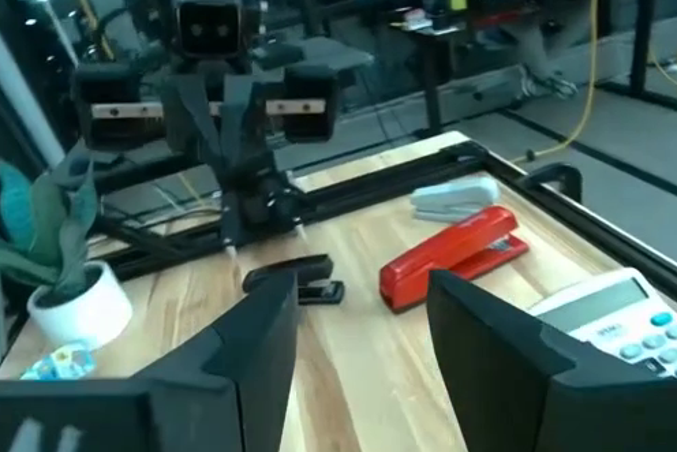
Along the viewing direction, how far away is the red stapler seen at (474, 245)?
47.8cm

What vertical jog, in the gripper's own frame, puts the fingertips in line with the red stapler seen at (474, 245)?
down: 14.7cm

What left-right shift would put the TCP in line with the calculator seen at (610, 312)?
right: 22.8cm

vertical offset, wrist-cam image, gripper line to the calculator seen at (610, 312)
down: 15.4cm

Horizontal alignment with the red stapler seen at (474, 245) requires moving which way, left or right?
right

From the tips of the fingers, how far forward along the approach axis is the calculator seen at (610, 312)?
22.1cm

